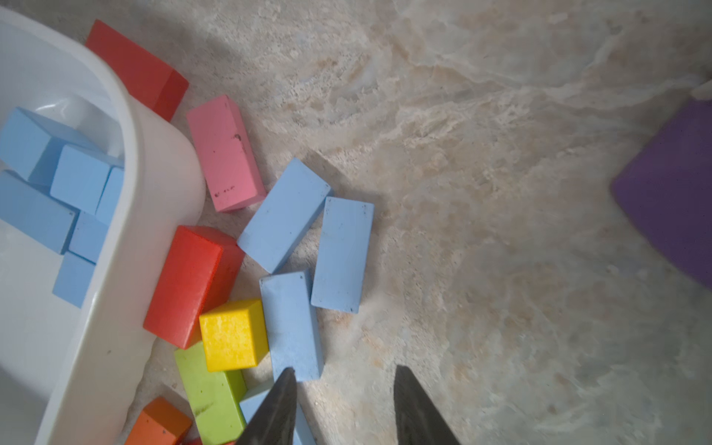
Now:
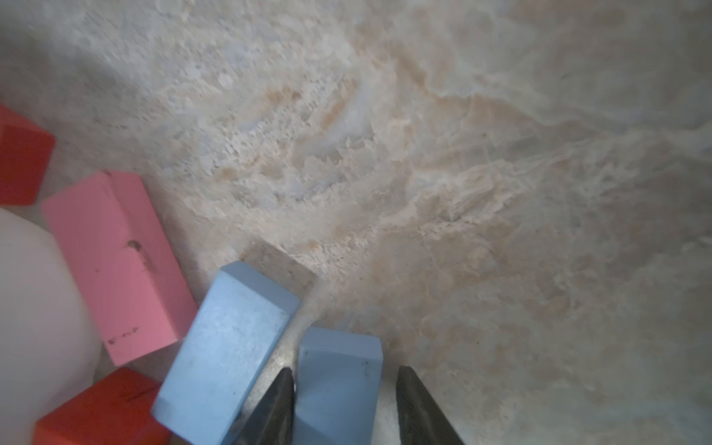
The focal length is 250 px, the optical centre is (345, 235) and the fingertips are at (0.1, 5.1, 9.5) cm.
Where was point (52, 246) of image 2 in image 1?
[185, 140]
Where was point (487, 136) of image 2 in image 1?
[443, 88]
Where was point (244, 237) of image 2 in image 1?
[297, 145]
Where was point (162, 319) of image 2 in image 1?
[250, 182]
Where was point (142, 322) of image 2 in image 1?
[237, 182]
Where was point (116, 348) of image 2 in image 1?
[219, 199]
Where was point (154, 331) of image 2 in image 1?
[244, 189]
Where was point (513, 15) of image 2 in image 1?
[457, 23]
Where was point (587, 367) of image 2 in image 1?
[505, 229]
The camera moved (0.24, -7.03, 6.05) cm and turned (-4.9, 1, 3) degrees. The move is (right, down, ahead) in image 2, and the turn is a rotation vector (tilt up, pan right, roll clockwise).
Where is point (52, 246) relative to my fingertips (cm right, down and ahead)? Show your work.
In image 1: (185, 140)
Lens distortion: small, but non-square pixels can throw off triangulation
Estimated depth ≈ 9.2 cm
Right of the camera = (x - centre x) · depth / focal length = (52 - 345) · 9.2 / 250 = -10.8 cm
Down from the camera = (y - centre y) · depth / focal length = (246 - 235) · 9.2 / 250 = 0.4 cm
From the fingertips = (right, down, depth) - fingertips = (-10.8, 0.4, 9.2) - (0.1, 5.1, 9.5) = (-10.9, -4.7, -0.3) cm
If I closed now, would that point be between the fingertips? no
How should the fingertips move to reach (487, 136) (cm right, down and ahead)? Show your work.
In image 1: (443, 88)
Lens distortion: small, but non-square pixels can throw off triangulation
Estimated depth ≈ 9.2 cm
Right of the camera ≈ 5.3 cm
Down from the camera ≈ -3.4 cm
From the fingertips = (right, down, depth) - fingertips = (5.3, -3.4, 9.2) - (0.1, 5.1, 9.5) = (5.2, -8.5, -0.3) cm
If I closed now, would that point be between the fingertips? no
